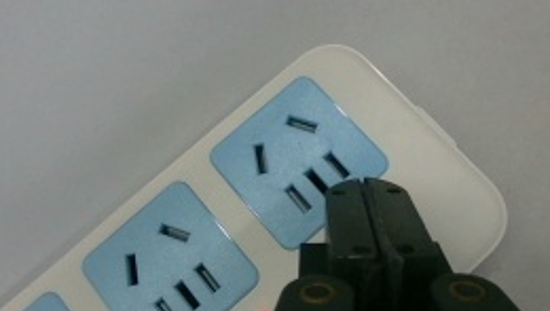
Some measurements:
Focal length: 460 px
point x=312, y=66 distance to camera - 0.127 metres
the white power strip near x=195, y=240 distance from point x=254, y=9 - 0.092 metres
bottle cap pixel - Not visible
